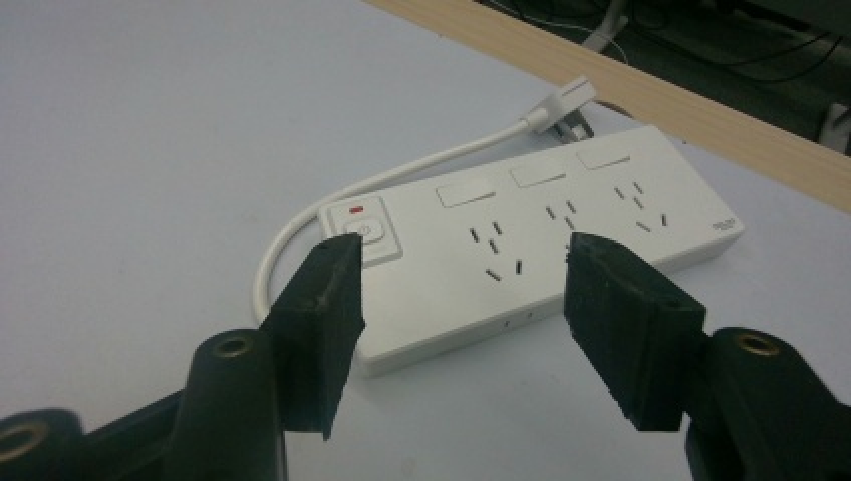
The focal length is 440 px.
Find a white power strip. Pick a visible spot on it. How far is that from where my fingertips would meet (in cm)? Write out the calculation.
Where the fingertips would meet: pixel (458, 273), depth ≈ 11.2 cm
White power strip: pixel (464, 231), depth ≈ 21.6 cm
Forward = object depth − fingertip depth = 21.6 − 11.2 = 10.4 cm
Right of the fingertips ≈ 1.1 cm
Down from the fingertips ≈ -1.3 cm
Straight-line distance = √(forward² + right² + down²) = √(10.4² + 1.1² + (-1.3)²) = 10.5 cm
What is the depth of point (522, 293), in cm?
20.0
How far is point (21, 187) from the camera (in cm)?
24.4
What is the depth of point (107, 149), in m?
0.263
